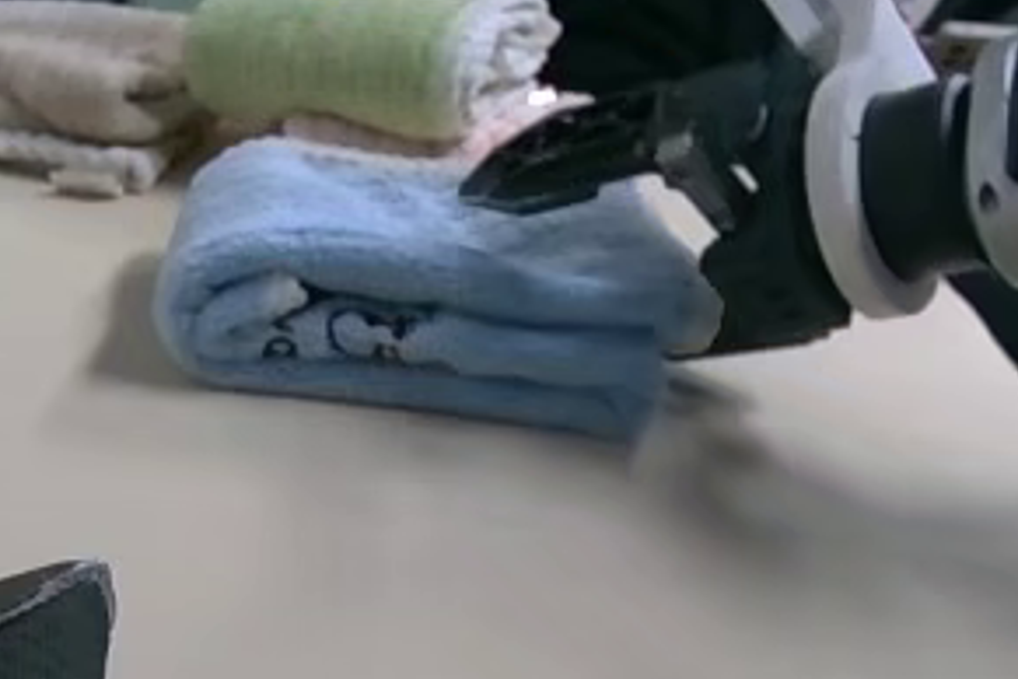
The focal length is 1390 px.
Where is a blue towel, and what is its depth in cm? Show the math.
Position in the image: (330, 274)
Opposite edges: (169, 252), (713, 325)
Apparent size = sqrt((713 - 169)^2 + (325 - 252)^2) = 549 px
Actual size ≈ 14.8 cm
Depth = focal length * actual size / apparent size = 1390 * 14.8 / 549 = 37.5 cm
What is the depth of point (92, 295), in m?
0.42
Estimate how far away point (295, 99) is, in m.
0.54
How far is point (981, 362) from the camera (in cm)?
49.2
